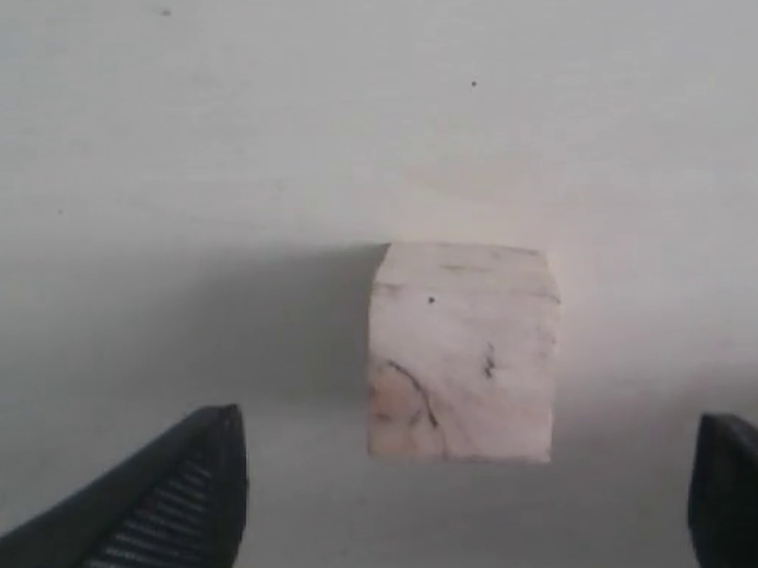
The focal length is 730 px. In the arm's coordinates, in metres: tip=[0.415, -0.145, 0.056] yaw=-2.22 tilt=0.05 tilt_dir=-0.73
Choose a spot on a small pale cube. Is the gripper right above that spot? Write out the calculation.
Small pale cube: pixel (463, 316)
Going straight down, the gripper lands at: (476, 365)
Gap right in the picture ≈ -0.003 m
Gap up in the picture ≈ 0.010 m
Picture right, in the arm's axes = (cos(yaw), sin(yaw)) = (cos(-2.22), sin(-2.22)) = (-0.605, -0.797)
Picture up, in the arm's axes = (-sin(yaw), cos(yaw)) = (0.797, -0.605)
Move = gap right × picture right + gap up × picture up = -0.003 × (-0.605, -0.797) + 0.010 × (0.797, -0.605) = (0.010, -0.004) m
Target = tip + move = (0.415, -0.145) + (0.010, -0.004) = (0.425, -0.149) m
Length of the move = √(0.010² + (-0.004)²) = 0.011 m
Lined up (within 0.02 m)? 0.011 < 0.02, so yes
